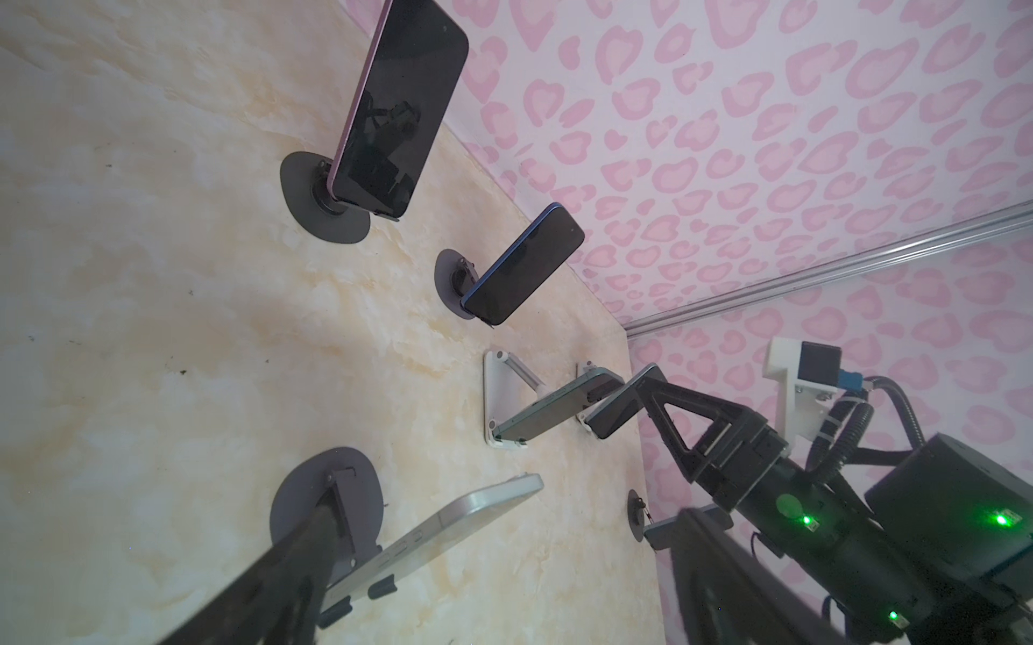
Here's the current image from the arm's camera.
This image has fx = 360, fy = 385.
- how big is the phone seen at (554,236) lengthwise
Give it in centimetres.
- At full length, the phone seen at (554,236) measures close to 14.6 cm.
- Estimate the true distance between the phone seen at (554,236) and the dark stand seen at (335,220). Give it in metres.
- The direct distance between the phone seen at (554,236) and the dark stand seen at (335,220) works out to 0.215 m.
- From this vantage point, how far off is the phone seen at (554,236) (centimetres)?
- The camera sees the phone seen at (554,236) at a depth of 38.3 cm.
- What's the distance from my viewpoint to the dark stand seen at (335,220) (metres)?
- The z-distance from the camera to the dark stand seen at (335,220) is 0.334 m.
